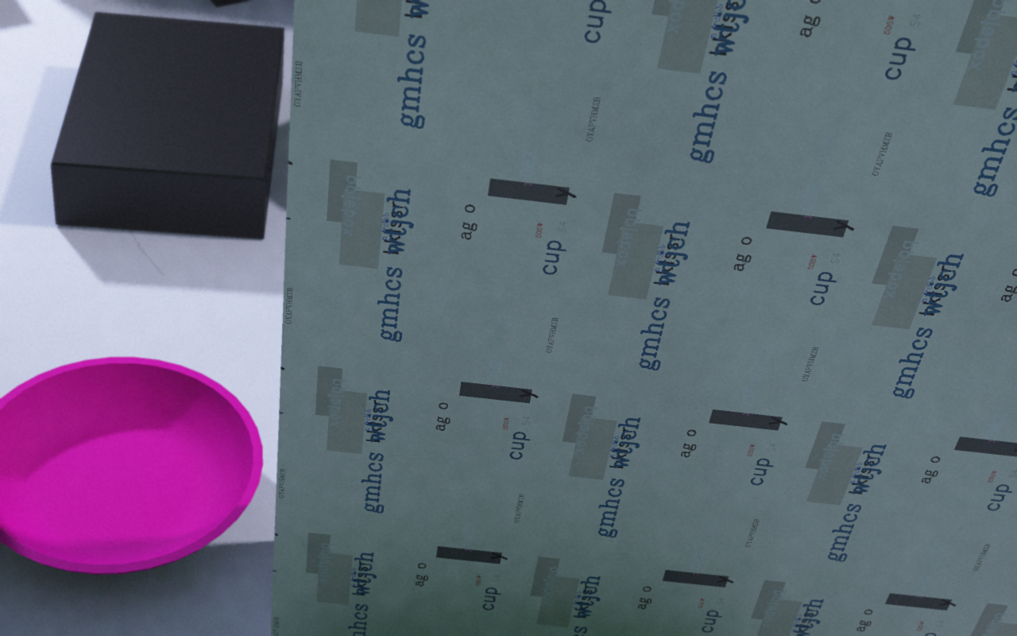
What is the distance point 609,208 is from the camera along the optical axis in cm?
33.0

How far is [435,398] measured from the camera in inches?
14.52

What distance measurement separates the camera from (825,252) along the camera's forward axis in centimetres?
33.6

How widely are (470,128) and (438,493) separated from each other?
0.356 feet

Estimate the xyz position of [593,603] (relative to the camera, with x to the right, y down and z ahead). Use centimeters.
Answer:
(2.2, 7.4, 41.7)

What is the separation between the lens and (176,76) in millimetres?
607

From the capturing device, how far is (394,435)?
0.377 m

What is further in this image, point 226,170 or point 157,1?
point 157,1

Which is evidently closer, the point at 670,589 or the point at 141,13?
the point at 670,589

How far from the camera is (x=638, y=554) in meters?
0.403

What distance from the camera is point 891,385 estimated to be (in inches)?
14.23

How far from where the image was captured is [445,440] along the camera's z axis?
0.378m

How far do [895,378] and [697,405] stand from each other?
0.146ft

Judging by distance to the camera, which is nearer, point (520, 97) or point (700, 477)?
point (520, 97)

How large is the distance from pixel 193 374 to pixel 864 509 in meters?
0.223

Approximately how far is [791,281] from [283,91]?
361mm

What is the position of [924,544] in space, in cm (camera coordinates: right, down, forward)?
(10.3, 5.6, 39.7)
